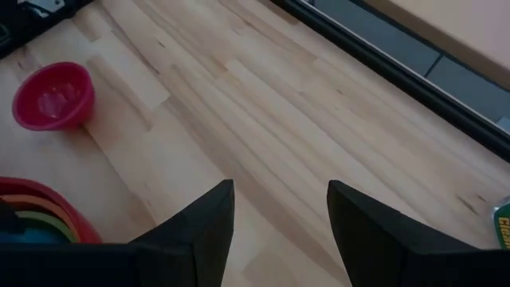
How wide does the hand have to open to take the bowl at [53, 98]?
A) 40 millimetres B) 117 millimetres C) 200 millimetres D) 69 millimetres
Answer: B)
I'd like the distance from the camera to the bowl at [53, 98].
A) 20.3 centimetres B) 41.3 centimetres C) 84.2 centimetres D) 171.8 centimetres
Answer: B)
